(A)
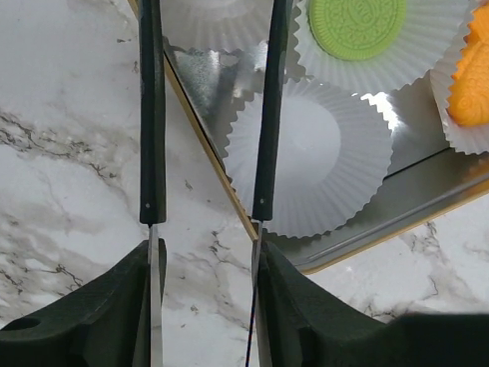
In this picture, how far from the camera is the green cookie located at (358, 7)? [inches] 7.2 in
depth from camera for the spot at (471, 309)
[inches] 10.8 in
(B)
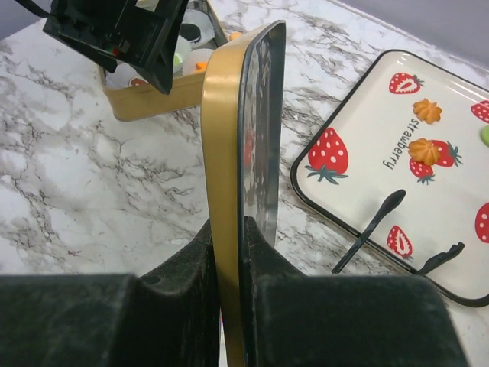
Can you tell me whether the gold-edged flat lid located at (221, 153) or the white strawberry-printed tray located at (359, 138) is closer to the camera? The gold-edged flat lid
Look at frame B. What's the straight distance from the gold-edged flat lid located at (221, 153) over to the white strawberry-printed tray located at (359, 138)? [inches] 15.1 in
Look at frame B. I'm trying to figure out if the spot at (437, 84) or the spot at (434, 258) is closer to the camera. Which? The spot at (434, 258)
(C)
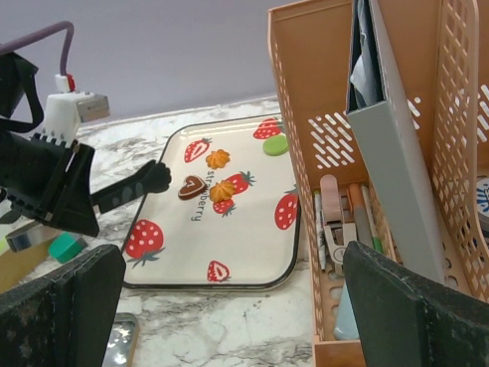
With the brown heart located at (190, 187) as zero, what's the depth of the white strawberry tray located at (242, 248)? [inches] -4.5 in
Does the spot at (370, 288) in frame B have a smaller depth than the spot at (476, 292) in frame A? Yes
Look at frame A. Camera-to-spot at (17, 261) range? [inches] 8.4 in
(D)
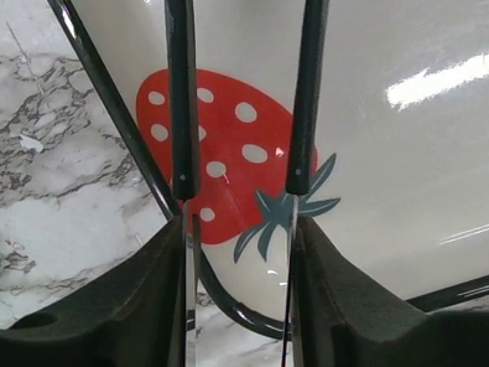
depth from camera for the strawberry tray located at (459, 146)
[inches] 7.0 in
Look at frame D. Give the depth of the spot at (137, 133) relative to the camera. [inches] 6.6 in
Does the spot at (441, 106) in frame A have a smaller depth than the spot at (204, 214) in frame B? Yes
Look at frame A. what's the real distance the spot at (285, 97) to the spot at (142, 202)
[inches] 4.5 in
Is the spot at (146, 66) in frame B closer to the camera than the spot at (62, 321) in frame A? No
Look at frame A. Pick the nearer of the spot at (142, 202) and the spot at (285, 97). The spot at (142, 202)
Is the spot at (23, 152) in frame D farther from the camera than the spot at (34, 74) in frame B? No
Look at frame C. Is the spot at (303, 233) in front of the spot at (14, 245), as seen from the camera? No
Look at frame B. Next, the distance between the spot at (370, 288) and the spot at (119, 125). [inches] 17.1 in
